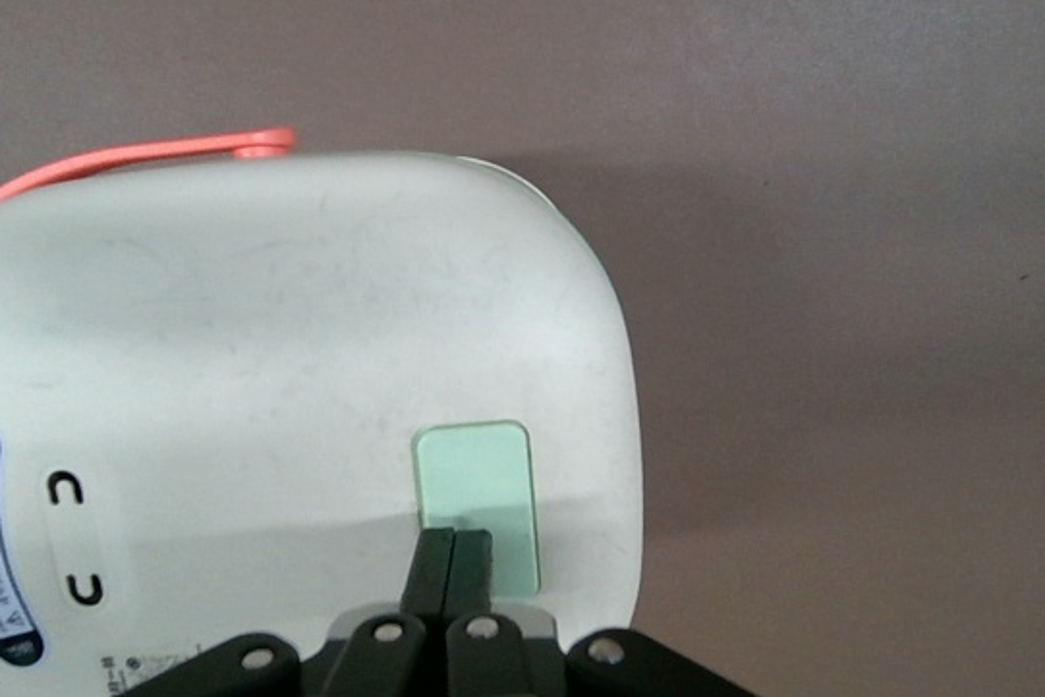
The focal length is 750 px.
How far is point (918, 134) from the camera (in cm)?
32.0
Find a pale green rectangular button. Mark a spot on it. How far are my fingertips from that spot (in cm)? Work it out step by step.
Where the fingertips would meet: at (462, 552), depth ≈ 15.5 cm
Pale green rectangular button: at (480, 485), depth ≈ 16.5 cm
Forward = object depth - fingertip depth = 16.5 - 15.5 = 1.0 cm
Right of the fingertips ≈ 0.3 cm
Down from the fingertips ≈ -1.2 cm
Distance = sqrt(forward^2 + right^2 + down^2) = sqrt(1.0^2 + 0.3^2 + (-1.2)^2) = 1.6 cm
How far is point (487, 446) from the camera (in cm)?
16.4
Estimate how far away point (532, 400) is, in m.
0.17
